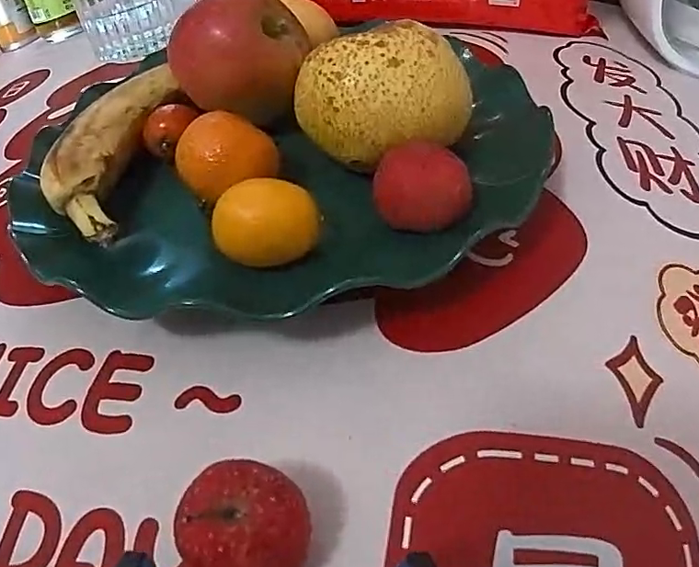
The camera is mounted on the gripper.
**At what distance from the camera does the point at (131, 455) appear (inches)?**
6 inches.

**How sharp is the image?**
Slightly soft, but clear enough

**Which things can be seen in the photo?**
There is a wavy-edged green plate, a banana, several round red, orange and yellow fruits, a clear glass, a red packet and a printed tablecloth.

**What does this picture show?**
It shows a green plate of assorted fruit on a red and white patterned tablecloth, with one more red fruit lying in front of the plate.

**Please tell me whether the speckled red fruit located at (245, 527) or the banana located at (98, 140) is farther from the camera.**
The banana.

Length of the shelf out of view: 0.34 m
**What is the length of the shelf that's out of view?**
The shelf is 0.34 m long.

